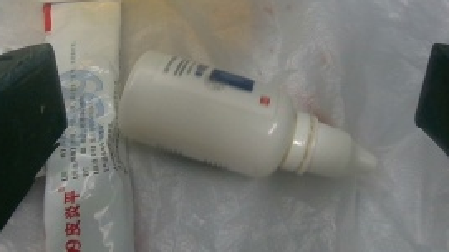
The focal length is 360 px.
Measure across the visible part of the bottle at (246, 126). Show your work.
Physical size: about 9.3 cm
Edges: (123, 88), (375, 166)
Size in pixels = sqrt((375 - 123)^2 + (166 - 88)^2) = 264 px
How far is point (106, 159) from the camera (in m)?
0.115
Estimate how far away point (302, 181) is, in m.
0.127
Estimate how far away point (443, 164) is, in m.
0.138
